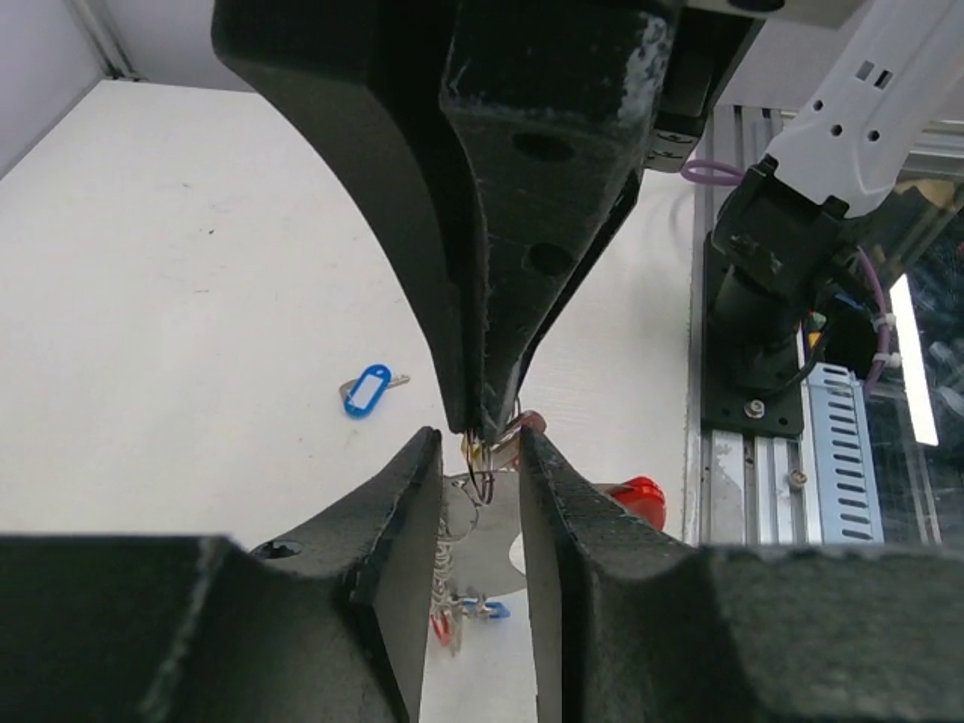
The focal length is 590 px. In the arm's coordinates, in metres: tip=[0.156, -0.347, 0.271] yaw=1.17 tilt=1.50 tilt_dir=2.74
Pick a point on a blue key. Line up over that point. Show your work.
Blue key: at (365, 387)
Going straight down, the gripper lands at: (483, 438)
Error right in the picture ≈ -0.101 m
Error up in the picture ≈ 0.177 m
Picture right, in the arm's axes = (cos(yaw), sin(yaw)) = (cos(1.17), sin(1.17)) = (0.390, 0.921)
Picture up, in the arm's axes = (-sin(yaw), cos(yaw)) = (-0.921, 0.390)
Move = error right × picture right + error up × picture up = -0.101 × (0.390, 0.921) + 0.177 × (-0.921, 0.390) = (-0.202, -0.024) m
Goal = tip + move = (0.156, -0.347) + (-0.202, -0.024) = (-0.046, -0.371) m
Distance to move = √((-0.202)² + (-0.024)²) = 0.203 m
Already lined up (within 0.02 m)? 0.203 ≥ 0.02, so no
